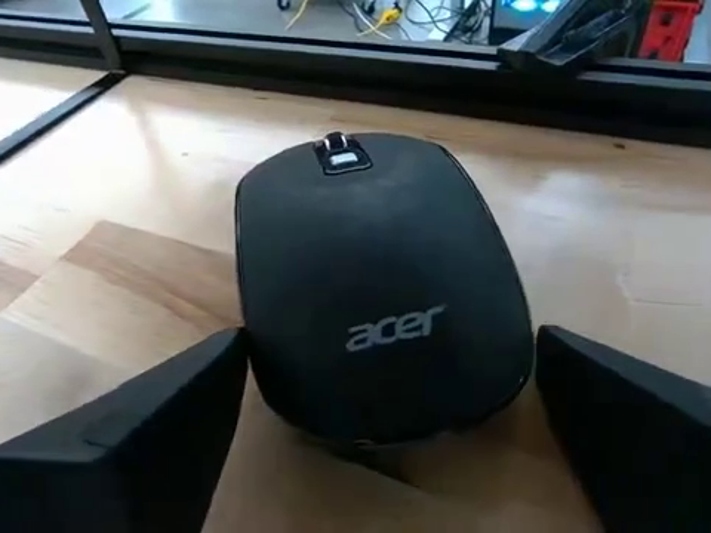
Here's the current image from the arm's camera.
How far does the camera sit from the spot at (271,475) (cm)?
Answer: 10.0 centimeters.
What distance separates the black Acer mouse located at (376,302) from the camera (cm)?
Answer: 9.5 centimeters.
From this vantage point, how far off is the spot at (382,354) (cm)?
Answer: 9.3 centimeters.
How far are the spot at (271,475) and the black Acer mouse located at (376,302) from each other (cm)?
Answer: 4.3 centimeters.
I'd like the distance from the camera to the spot at (328,498). Answer in cm.
Answer: 9.6 centimeters.
Less than 9 centimeters from the camera: is that where the spot at (153,473) is?
Answer: Yes.
Q: distance between the spot at (98,227) and the spot at (442,351) (cm)?
Answer: 13.5 centimeters.
